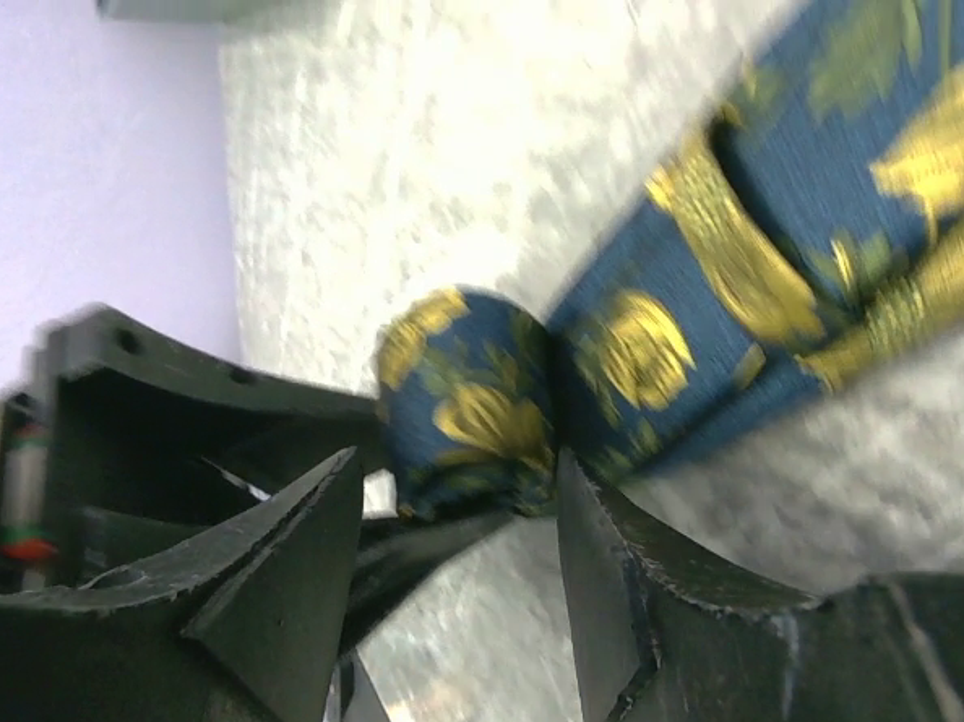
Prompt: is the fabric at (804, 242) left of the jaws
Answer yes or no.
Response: No

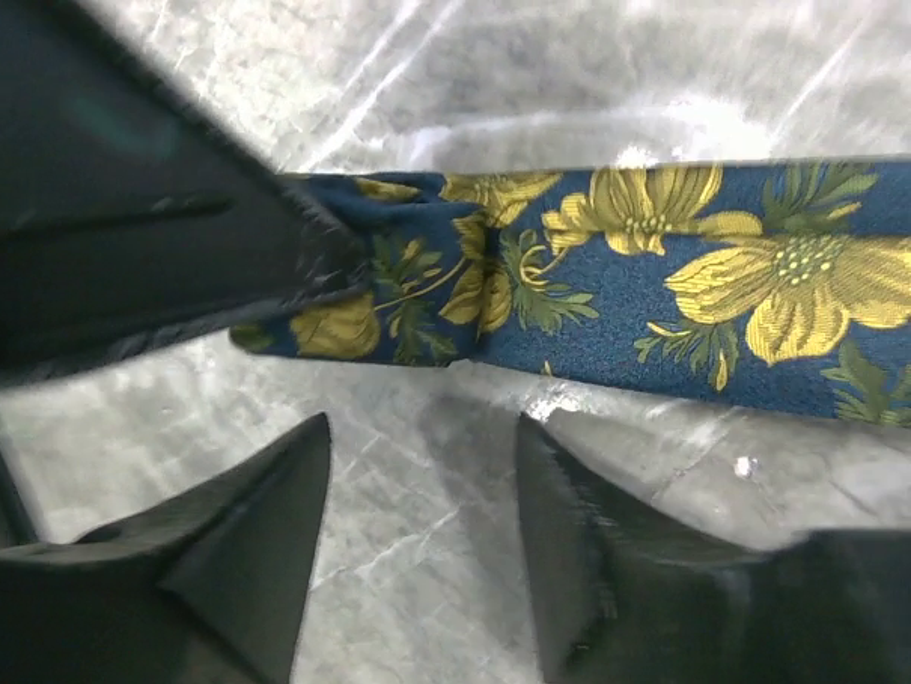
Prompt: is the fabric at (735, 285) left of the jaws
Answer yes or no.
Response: No

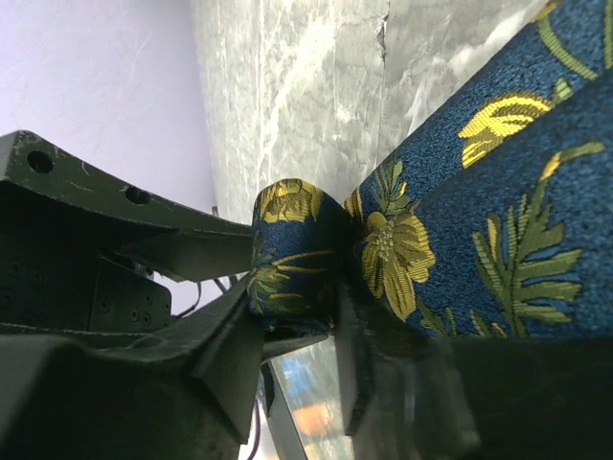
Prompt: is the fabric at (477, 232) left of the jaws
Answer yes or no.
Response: No

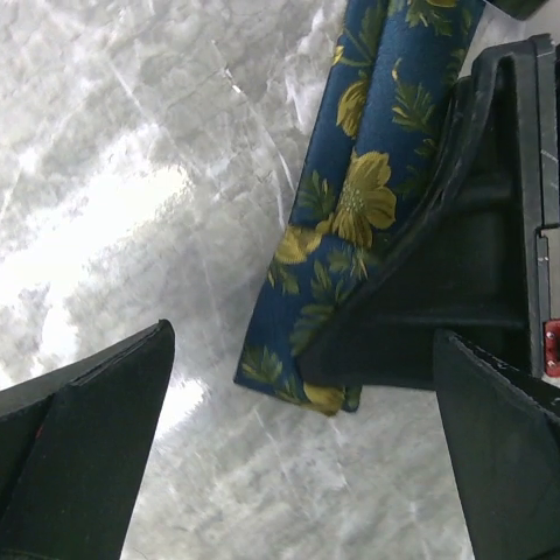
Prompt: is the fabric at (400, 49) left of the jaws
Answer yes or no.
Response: No

